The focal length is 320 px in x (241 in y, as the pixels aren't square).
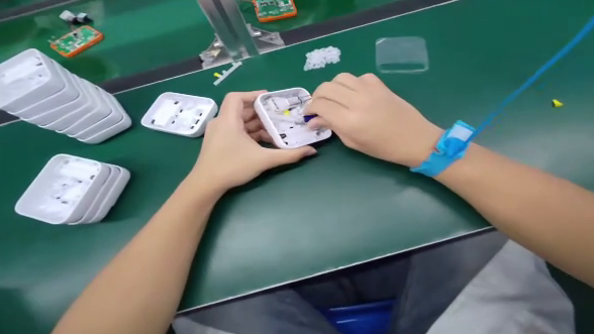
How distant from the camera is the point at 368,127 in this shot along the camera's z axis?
10.77 inches

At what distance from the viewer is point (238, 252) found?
33.2 cm

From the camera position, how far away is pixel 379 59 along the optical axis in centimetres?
38.4

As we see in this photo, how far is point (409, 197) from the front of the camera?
325mm

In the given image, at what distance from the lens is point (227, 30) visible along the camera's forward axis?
13.75 inches

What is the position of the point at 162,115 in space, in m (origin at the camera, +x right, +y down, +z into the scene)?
(-0.168, -0.086, 0.384)

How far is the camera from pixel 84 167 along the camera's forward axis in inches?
13.04

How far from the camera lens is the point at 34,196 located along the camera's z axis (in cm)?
32.7

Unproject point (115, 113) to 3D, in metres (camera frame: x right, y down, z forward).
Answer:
(-0.218, -0.086, 0.366)

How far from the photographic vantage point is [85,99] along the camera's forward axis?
12.70 inches

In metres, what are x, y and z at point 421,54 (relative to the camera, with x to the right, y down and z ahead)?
(0.159, -0.189, 0.380)

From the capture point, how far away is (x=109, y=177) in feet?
1.100
